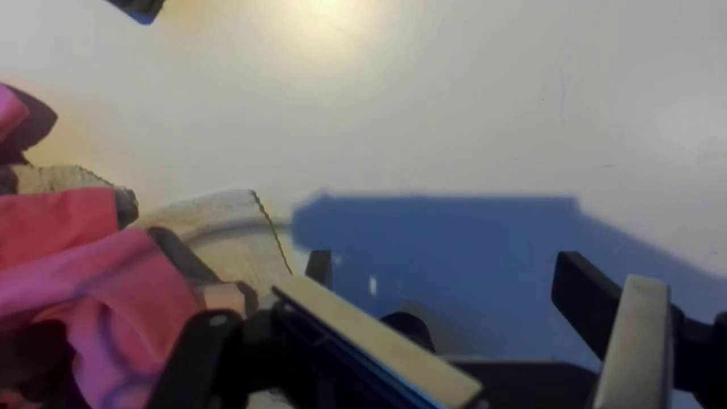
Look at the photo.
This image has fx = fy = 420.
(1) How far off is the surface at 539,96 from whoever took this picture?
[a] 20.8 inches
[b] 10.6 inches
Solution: b
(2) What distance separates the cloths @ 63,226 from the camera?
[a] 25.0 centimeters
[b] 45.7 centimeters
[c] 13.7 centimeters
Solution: a
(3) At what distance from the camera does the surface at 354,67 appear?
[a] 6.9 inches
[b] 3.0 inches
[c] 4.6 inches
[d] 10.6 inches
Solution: d
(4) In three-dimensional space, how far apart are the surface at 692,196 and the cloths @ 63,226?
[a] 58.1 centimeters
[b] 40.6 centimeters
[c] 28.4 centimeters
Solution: b
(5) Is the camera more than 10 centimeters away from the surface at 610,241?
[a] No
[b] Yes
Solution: b
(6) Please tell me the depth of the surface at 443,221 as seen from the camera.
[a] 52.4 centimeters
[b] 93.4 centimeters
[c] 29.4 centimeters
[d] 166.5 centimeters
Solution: c
